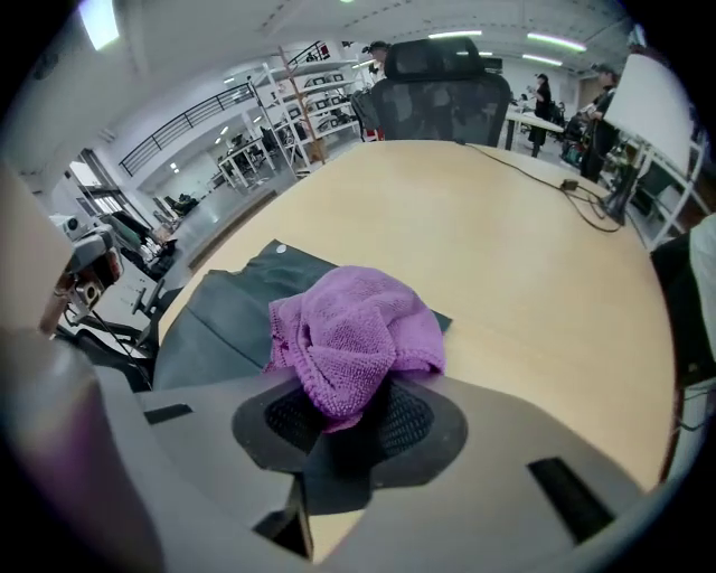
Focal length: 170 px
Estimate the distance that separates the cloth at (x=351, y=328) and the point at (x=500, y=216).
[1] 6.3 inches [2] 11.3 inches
2
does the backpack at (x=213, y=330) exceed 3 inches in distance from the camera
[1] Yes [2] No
1
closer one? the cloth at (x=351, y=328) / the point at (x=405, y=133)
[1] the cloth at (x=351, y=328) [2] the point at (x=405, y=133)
1
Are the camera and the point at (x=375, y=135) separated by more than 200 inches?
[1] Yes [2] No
2
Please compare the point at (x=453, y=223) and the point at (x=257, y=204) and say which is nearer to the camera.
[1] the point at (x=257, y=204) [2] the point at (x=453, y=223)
2
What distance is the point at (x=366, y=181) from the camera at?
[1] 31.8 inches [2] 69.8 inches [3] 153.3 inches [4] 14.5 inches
4
